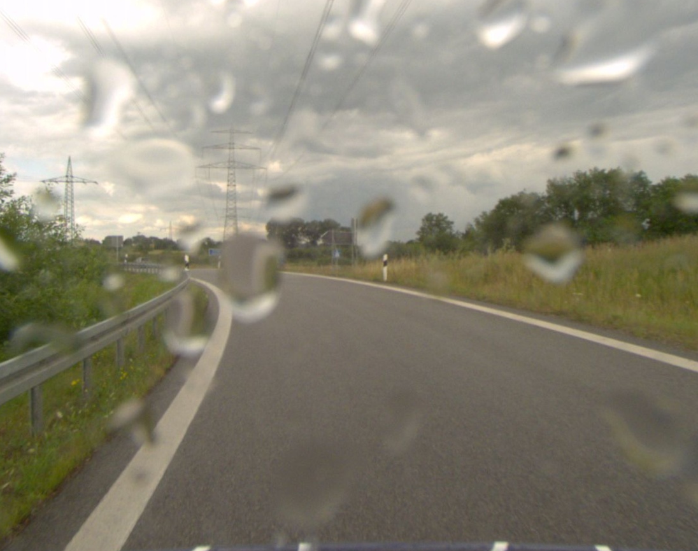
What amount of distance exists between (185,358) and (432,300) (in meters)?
7.95

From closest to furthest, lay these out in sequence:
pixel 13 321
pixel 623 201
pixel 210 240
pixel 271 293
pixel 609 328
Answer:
pixel 13 321 → pixel 609 328 → pixel 271 293 → pixel 623 201 → pixel 210 240

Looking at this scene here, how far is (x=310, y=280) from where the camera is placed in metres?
24.8

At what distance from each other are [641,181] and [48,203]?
53884 millimetres

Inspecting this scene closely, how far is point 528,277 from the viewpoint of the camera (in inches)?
827

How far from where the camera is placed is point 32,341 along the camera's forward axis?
27.1 ft

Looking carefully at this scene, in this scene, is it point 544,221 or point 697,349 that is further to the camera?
point 544,221

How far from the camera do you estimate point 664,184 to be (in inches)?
2078

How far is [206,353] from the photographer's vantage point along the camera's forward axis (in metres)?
9.14

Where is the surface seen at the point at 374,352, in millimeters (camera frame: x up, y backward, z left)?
(-1128, -8687, -342)

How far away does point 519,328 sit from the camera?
1026 cm

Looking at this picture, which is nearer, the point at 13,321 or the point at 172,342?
the point at 13,321

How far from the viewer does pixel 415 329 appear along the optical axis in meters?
10.8

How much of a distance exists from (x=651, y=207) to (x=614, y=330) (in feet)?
150

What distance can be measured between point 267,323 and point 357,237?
2565 cm

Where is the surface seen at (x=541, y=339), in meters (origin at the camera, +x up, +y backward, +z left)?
(-0.97, -9.25, -2.91)

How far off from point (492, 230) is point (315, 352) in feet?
176

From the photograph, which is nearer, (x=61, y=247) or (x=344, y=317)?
(x=61, y=247)

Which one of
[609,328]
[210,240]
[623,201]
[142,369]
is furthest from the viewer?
[210,240]

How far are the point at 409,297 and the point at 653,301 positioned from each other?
5803 mm

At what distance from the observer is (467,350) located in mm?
8637

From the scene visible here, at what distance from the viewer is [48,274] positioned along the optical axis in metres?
8.99

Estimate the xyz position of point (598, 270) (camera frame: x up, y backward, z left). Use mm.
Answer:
(184, -17684, -7232)
